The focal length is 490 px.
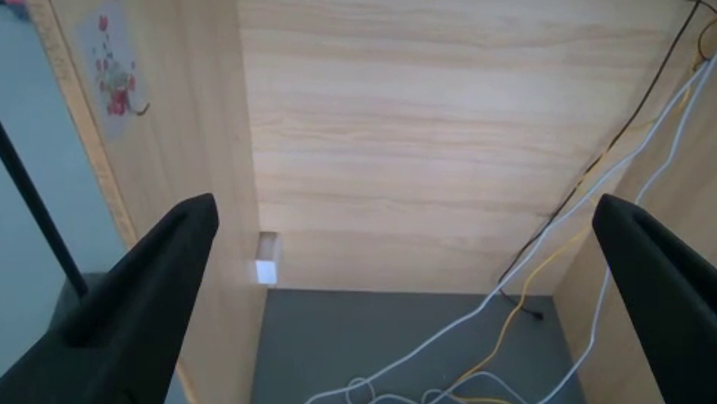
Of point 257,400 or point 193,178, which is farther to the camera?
point 257,400

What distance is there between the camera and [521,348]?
3.695ft

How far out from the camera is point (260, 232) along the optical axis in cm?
104.8

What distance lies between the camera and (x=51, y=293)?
1.077m

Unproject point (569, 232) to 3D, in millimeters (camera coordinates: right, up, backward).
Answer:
(459, -69, -1076)

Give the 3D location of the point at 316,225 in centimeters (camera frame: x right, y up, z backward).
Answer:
(-8.4, -5.2, -104.3)

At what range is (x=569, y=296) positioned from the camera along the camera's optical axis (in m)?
1.150

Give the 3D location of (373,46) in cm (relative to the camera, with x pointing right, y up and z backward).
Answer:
(2.4, 23.5, -78.8)

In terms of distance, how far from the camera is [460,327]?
3.766 ft

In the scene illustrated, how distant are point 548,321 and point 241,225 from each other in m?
0.780

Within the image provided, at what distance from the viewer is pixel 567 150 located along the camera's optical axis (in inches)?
36.71

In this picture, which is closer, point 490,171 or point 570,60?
point 570,60

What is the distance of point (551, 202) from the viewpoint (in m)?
1.023

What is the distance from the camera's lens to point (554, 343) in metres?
1.142

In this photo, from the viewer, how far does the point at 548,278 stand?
3.889 feet

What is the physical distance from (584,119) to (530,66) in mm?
159

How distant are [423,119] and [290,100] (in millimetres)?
230

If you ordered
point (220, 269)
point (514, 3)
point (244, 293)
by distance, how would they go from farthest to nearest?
1. point (244, 293)
2. point (514, 3)
3. point (220, 269)

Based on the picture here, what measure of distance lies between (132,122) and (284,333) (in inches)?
32.87

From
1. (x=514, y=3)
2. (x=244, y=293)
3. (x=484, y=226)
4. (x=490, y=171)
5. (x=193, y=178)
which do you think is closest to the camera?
(x=193, y=178)

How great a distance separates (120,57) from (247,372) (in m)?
0.748

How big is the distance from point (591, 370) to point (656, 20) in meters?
0.697

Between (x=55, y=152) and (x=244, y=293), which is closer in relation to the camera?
(x=244, y=293)
